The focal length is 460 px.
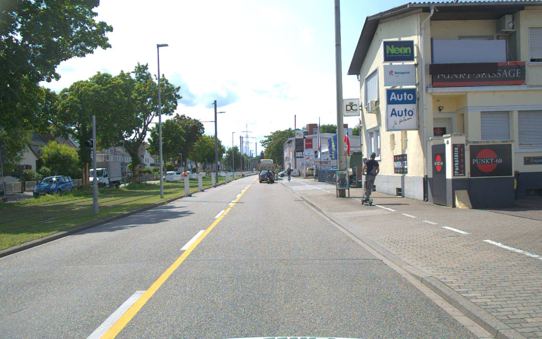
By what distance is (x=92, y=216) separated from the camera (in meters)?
16.6

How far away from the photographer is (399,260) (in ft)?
24.6

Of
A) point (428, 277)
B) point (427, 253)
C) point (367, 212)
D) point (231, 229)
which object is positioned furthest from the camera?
point (367, 212)

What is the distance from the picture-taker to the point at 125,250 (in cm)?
886

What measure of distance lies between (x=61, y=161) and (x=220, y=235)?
62.7 meters

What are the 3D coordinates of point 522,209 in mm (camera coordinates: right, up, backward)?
(7461, -1142, -13546)

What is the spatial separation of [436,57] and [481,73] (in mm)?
1769

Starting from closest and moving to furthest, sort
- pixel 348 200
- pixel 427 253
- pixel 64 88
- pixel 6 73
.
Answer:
pixel 427 253, pixel 348 200, pixel 6 73, pixel 64 88

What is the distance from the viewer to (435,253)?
25.8ft

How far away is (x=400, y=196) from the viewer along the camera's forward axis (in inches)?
810

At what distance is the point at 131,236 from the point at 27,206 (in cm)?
1606

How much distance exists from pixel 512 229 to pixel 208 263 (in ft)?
21.7

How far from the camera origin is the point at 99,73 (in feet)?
128

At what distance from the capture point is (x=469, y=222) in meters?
11.2

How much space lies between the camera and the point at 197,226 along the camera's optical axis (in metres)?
12.3

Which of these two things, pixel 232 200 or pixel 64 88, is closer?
pixel 232 200

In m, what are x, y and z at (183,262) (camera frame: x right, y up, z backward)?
(-1.41, -1.43, -7.48)

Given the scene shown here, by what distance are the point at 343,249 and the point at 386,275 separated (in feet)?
6.77

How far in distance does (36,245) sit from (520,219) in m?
11.4

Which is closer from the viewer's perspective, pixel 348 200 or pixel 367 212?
pixel 367 212

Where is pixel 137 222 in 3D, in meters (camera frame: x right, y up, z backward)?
(-4.22, -1.58, -14.57)

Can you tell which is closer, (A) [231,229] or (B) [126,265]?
(B) [126,265]

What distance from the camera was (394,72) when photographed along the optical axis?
18157 millimetres
